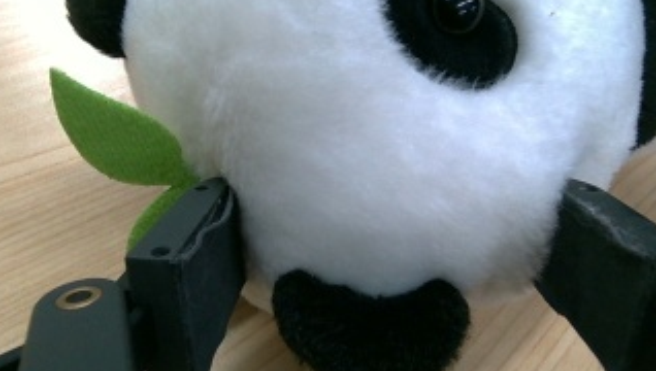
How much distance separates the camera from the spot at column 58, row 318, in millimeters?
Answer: 63
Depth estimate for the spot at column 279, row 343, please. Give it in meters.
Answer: 0.129
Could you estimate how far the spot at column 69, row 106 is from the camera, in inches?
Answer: 4.1
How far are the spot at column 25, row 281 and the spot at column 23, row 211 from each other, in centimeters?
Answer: 2.5
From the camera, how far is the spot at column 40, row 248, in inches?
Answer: 5.3
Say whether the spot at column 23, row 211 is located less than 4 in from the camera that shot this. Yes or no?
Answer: no
